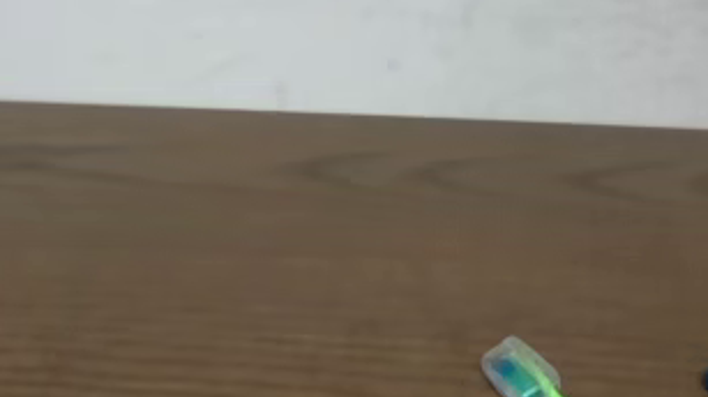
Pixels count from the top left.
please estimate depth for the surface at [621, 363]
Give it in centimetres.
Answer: 35.8 centimeters
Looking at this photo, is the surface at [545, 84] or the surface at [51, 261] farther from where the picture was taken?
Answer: the surface at [545, 84]
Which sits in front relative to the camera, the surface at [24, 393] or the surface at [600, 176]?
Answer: the surface at [24, 393]
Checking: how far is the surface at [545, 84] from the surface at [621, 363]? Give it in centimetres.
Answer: 29.4 centimeters
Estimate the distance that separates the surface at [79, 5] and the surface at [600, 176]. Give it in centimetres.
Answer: 40.3 centimeters
